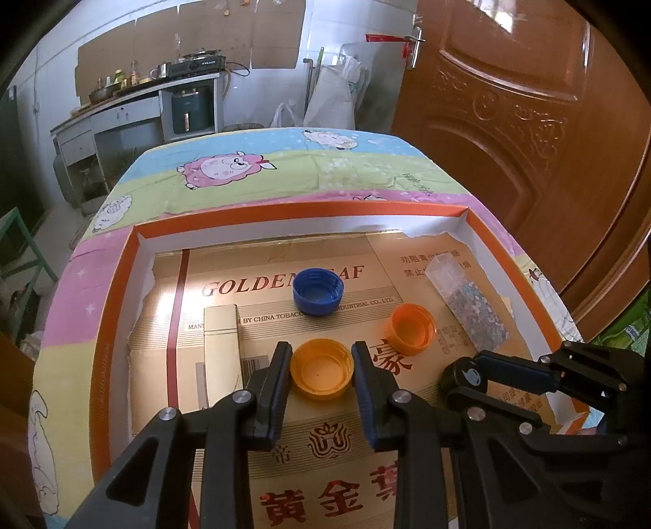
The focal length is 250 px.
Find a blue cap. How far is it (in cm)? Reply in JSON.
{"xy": [318, 291], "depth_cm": 15.4}
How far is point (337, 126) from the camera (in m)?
1.116
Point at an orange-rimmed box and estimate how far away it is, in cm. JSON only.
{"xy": [121, 285], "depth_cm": 12.1}
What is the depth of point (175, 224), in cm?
15.5
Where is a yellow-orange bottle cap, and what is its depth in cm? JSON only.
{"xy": [321, 369], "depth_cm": 12.2}
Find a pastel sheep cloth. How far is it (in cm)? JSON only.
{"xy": [252, 171], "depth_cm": 27.3}
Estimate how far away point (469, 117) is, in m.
0.486
